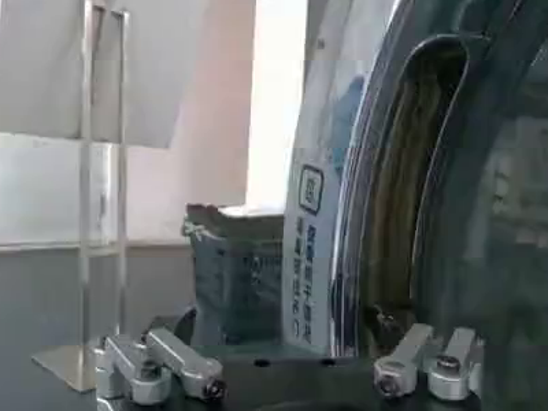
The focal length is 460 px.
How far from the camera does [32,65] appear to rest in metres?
1.24

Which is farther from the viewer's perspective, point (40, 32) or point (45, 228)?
point (45, 228)

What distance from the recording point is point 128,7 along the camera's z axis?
138.0 centimetres

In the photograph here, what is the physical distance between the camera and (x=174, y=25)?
150.0 centimetres

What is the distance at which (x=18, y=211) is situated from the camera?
2987 mm

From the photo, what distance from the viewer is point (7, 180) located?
2.94 meters

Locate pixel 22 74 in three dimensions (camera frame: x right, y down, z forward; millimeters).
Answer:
(-690, -358, 1230)

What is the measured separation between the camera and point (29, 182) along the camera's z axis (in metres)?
3.01

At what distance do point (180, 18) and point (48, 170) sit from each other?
6.637 ft

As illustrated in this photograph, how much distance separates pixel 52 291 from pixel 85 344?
91.8 cm

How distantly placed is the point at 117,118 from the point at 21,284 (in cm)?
125.7

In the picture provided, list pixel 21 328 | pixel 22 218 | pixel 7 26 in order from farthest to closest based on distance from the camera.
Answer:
pixel 22 218, pixel 21 328, pixel 7 26

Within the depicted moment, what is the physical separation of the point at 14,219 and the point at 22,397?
2.14 m

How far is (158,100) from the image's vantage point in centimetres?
153.7

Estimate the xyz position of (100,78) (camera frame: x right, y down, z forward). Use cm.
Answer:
(-53.0, -38.6, 137.8)

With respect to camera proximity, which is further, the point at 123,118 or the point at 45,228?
the point at 45,228

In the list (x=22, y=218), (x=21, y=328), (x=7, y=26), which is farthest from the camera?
(x=22, y=218)

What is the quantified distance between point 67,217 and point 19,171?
1.402 feet

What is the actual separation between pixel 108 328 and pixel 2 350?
1.217 ft

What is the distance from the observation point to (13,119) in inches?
49.09

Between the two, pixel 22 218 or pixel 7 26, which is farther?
pixel 22 218

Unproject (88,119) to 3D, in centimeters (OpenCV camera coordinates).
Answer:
(-55.2, -25.4, 133.9)

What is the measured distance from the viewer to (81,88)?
135.5 cm
